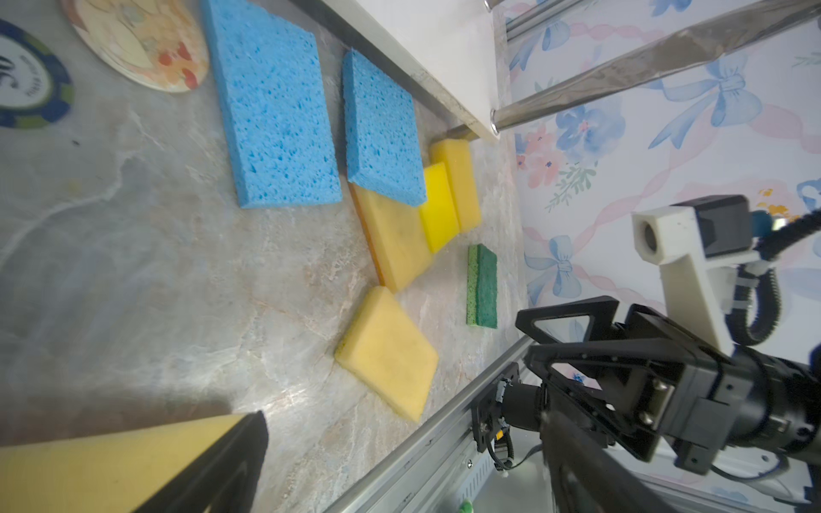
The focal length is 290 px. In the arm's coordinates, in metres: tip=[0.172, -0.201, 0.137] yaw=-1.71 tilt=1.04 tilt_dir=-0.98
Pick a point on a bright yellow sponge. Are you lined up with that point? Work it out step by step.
Bright yellow sponge: pixel (437, 210)
Spot straight below the gripper: (231, 376)
Error right in the image ≈ 0.194 m
Error up in the image ≈ 0.140 m
Image right, in the arm's axes = (cos(yaw), sin(yaw)) = (cos(-1.71), sin(-1.71)) = (-0.139, -0.990)
Image up, in the arm's axes = (-sin(yaw), cos(yaw)) = (0.990, -0.139)
Move = error right × image right + error up × image up = 0.194 × (-0.139, -0.990) + 0.140 × (0.990, -0.139) = (0.112, -0.212) m
Target = tip + move = (0.172, -0.201) + (0.112, -0.212) = (0.284, -0.413) m
Distance to move = √(0.112² + (-0.212)²) = 0.240 m
Lined up (within 0.02 m)? 0.240 ≥ 0.02, so no
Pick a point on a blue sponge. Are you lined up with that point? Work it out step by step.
Blue sponge: pixel (263, 52)
Spot straight below the gripper: (231, 376)
Error right in the image ≈ -0.003 m
Error up in the image ≈ 0.191 m
Image right, in the arm's axes = (cos(yaw), sin(yaw)) = (cos(-1.71), sin(-1.71)) = (-0.139, -0.990)
Image up, in the arm's axes = (-sin(yaw), cos(yaw)) = (0.990, -0.139)
Move = error right × image right + error up × image up = -0.003 × (-0.139, -0.990) + 0.191 × (0.990, -0.139) = (0.190, -0.024) m
Target = tip + move = (0.172, -0.201) + (0.190, -0.024) = (0.362, -0.225) m
Distance to move = √(0.190² + (-0.024)²) = 0.192 m
Lined up (within 0.02 m)? 0.192 ≥ 0.02, so no
